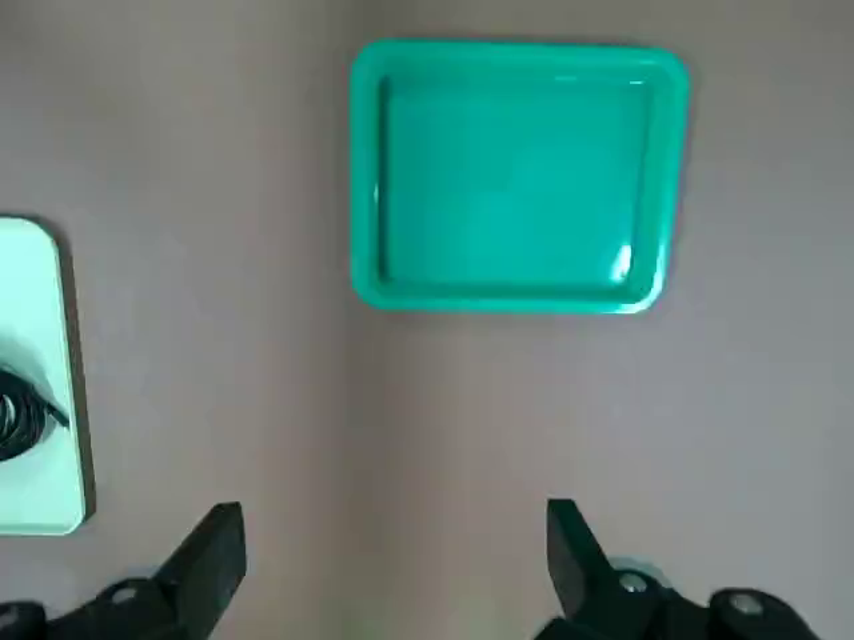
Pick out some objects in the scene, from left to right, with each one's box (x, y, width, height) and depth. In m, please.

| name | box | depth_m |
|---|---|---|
| coiled black cable | [0, 368, 68, 95] | 0.571 |
| light green tray | [0, 217, 87, 318] | 0.622 |
| green plastic tray | [351, 40, 338, 273] | 0.547 |

